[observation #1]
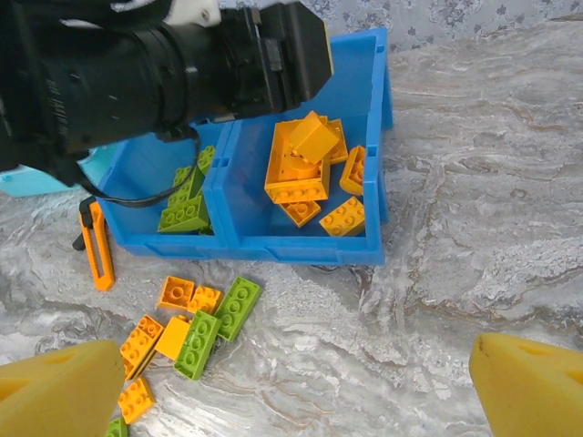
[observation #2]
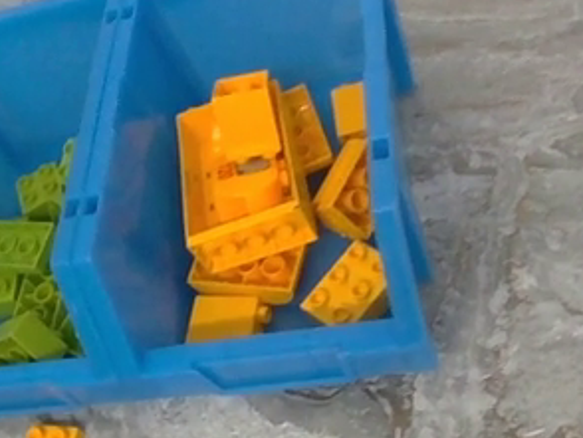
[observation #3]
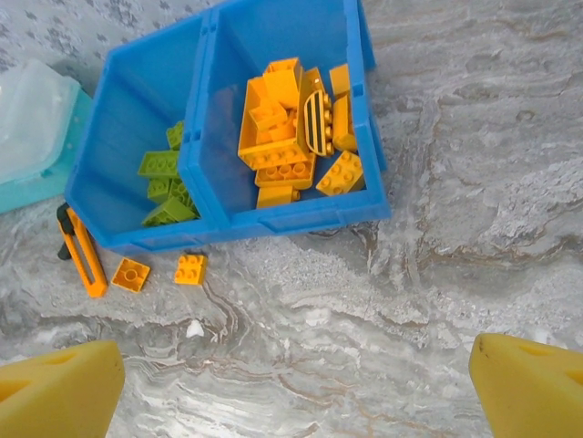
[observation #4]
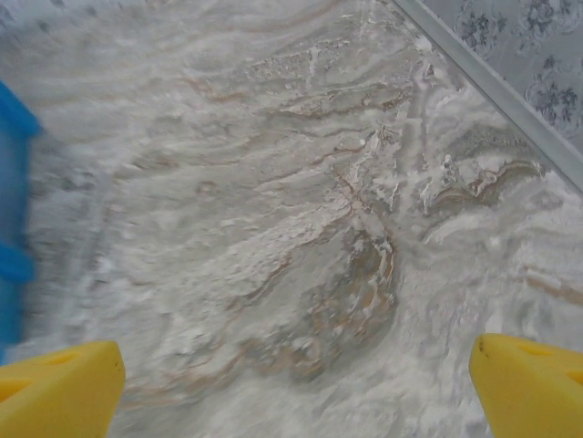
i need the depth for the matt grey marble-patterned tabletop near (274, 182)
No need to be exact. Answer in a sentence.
Looking through the camera, the matt grey marble-patterned tabletop near (274, 182) is about 26 cm away.
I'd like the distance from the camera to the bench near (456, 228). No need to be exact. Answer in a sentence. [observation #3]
The z-distance from the camera to the bench near (456, 228) is 30 cm.
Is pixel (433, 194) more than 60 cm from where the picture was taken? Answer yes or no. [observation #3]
No.
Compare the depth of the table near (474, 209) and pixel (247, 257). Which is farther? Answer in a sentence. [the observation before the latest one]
Measured from the camera, the farther of the table near (474, 209) and pixel (247, 257) is pixel (247, 257).
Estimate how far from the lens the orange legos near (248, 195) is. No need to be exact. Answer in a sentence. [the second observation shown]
The distance from the camera to the orange legos near (248, 195) is 42 cm.
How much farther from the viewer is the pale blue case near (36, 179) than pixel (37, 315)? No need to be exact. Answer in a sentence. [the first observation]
From the viewpoint, the pale blue case near (36, 179) is farther than pixel (37, 315) by approximately 9 cm.
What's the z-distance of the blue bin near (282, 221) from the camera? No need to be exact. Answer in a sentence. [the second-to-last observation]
The z-distance from the camera to the blue bin near (282, 221) is 32 cm.
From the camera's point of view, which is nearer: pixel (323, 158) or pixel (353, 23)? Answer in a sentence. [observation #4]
Depth-wise, of pixel (323, 158) and pixel (353, 23), the nearer is pixel (323, 158).
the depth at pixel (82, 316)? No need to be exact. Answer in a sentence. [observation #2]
From where the picture was taken, pixel (82, 316) is about 37 cm away.
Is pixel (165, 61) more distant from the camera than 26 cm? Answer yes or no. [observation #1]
No.
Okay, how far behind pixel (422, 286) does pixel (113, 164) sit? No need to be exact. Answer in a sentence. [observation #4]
The camera's distance to pixel (113, 164) is greater than its distance to pixel (422, 286) by 6 cm.
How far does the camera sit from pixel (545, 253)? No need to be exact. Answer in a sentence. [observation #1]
Measured from the camera, pixel (545, 253) is 32 cm away.
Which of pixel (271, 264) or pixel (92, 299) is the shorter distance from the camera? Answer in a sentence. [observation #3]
From the camera's viewpoint, the closer of pixel (271, 264) and pixel (92, 299) is pixel (271, 264).
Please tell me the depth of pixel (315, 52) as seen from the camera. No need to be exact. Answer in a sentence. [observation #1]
By my estimate, pixel (315, 52) is 24 cm from the camera.
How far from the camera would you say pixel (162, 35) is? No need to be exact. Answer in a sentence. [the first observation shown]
Pixel (162, 35) has a depth from the camera of 19 cm.
